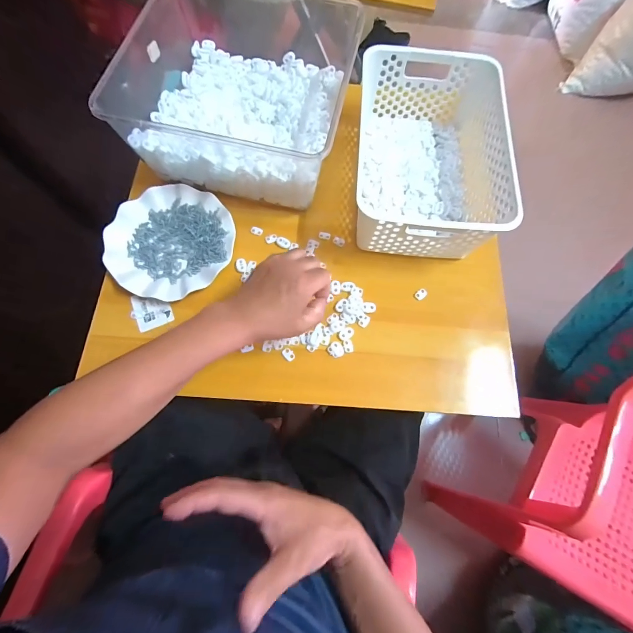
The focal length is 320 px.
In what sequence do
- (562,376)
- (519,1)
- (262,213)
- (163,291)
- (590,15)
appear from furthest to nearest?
(519,1) → (590,15) → (562,376) → (262,213) → (163,291)

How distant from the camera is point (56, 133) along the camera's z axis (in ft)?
2.371

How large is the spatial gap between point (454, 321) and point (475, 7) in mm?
1850

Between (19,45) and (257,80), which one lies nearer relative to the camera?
(257,80)

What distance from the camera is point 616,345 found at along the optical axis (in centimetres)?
59.9

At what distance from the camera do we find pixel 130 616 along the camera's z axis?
0.696 ft

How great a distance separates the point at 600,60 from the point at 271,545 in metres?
1.859

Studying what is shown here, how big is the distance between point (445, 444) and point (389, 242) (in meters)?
0.673

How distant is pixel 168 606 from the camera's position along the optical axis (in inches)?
9.12

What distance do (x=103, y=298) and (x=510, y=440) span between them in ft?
3.446

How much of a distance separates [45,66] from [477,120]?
86.5 centimetres

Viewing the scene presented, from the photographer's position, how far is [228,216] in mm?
490

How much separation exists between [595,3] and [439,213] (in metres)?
1.527

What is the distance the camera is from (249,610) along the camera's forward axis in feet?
0.779

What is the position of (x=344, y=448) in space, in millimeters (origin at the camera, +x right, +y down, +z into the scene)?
(40, 188, 462)

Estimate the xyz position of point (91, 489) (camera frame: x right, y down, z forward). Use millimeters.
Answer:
(-285, 219, 411)

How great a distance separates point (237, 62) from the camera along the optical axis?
0.565 m

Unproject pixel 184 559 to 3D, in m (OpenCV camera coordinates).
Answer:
(-0.119, 0.219, 0.292)

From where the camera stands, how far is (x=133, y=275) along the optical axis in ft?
1.523

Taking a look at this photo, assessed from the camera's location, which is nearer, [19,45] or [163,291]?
[163,291]

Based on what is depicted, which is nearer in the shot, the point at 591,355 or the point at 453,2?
the point at 591,355

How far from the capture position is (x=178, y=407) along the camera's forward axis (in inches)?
17.05

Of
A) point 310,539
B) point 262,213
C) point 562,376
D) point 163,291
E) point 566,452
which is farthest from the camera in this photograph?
point 562,376
